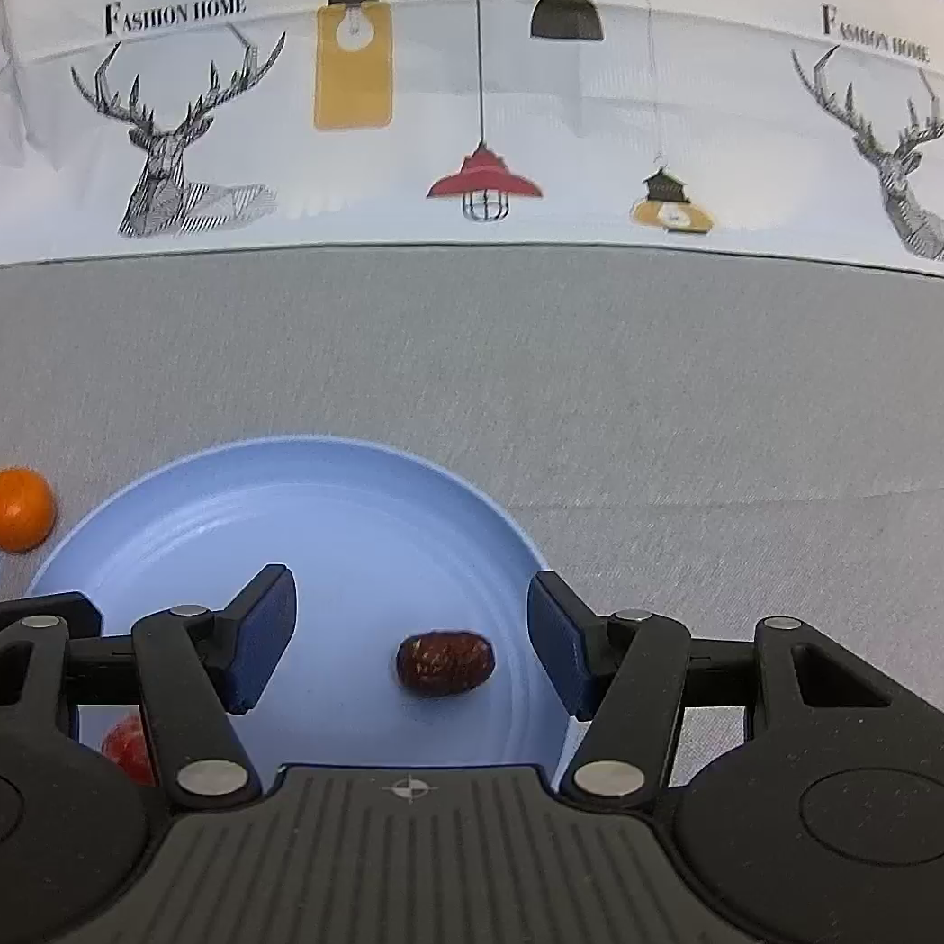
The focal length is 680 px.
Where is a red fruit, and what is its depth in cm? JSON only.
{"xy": [126, 745], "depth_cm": 16.8}
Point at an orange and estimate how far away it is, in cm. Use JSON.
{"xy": [15, 510], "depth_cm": 25.5}
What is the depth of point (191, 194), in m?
0.48
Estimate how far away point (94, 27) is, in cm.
46.4
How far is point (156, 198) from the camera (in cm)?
48.3
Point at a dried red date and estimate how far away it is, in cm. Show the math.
Pixel: (441, 660)
Edge pixels: (396, 668), (493, 656)
Span in the image = sqrt((493 - 396)^2 + (668 - 656)^2) = 98 px
True span: about 3.2 cm
Distance = focal length * true span / span in the image = 680 * 3.2 / 98 = 22.2 cm
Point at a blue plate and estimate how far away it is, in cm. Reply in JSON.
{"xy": [391, 546], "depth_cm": 25.8}
